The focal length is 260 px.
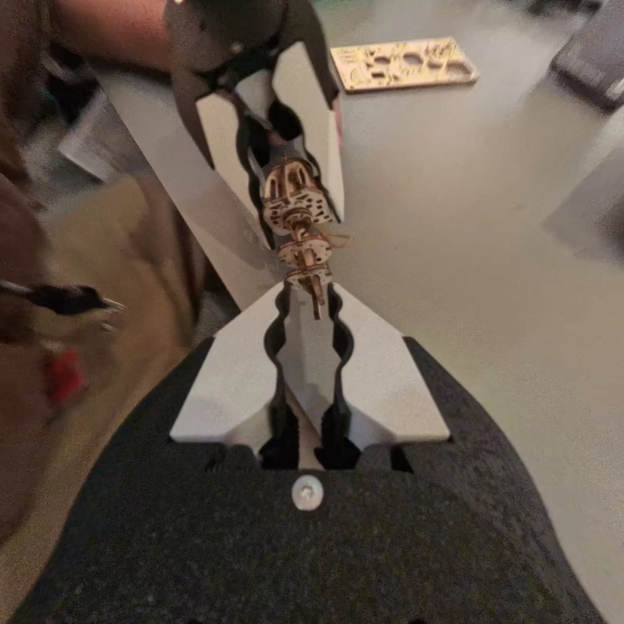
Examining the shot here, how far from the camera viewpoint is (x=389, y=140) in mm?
277

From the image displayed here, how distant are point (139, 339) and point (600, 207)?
46.8 centimetres

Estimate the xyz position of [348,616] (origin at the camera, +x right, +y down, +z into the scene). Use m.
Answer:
(0.005, 0.043, 0.037)

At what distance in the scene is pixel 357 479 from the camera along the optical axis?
5.1cm

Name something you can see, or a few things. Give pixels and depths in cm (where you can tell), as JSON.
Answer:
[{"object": "punched-out wooden parts sheet", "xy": [401, 64], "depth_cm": 32.2}, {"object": "loose rubber band", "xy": [341, 241]}]

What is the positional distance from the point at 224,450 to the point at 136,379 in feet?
0.771

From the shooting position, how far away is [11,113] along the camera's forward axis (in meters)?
0.268

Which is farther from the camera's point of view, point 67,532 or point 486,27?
point 486,27

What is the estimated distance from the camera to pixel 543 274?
8.63 inches

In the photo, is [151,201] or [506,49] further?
[506,49]

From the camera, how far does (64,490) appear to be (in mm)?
184

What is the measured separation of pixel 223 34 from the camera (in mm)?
154

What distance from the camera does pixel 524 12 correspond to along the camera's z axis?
383 mm

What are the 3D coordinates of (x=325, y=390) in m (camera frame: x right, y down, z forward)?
(0.010, 0.055, 0.183)

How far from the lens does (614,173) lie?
0.868 ft

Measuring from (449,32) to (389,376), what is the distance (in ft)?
1.691

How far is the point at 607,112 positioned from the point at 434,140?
0.215 meters

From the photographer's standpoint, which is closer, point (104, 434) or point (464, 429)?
point (464, 429)
